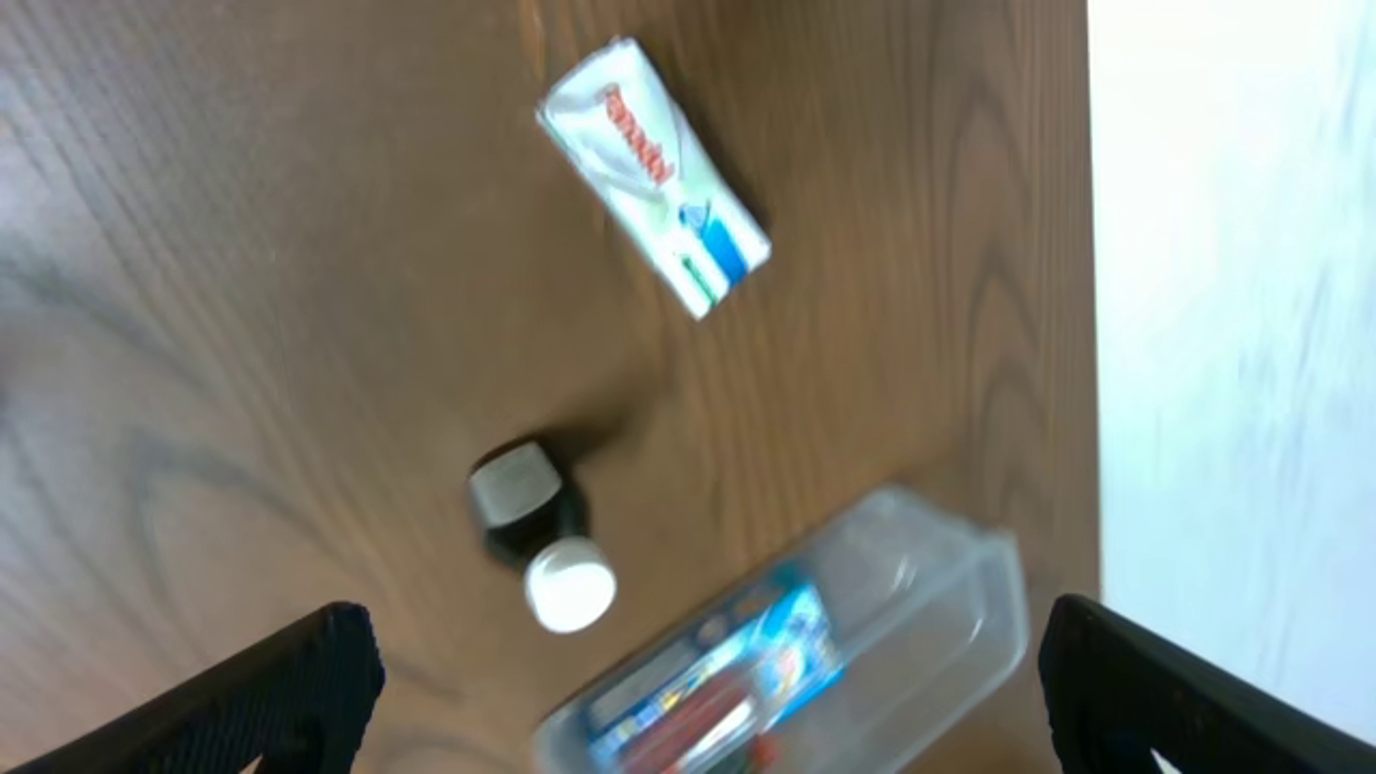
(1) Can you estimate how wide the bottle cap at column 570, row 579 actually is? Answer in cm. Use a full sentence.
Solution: The bottle cap at column 570, row 579 has a width of 3.3 cm.
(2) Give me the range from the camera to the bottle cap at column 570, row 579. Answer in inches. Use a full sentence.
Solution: The estimated depth of the bottle cap at column 570, row 579 from the camera is 10.7 in.
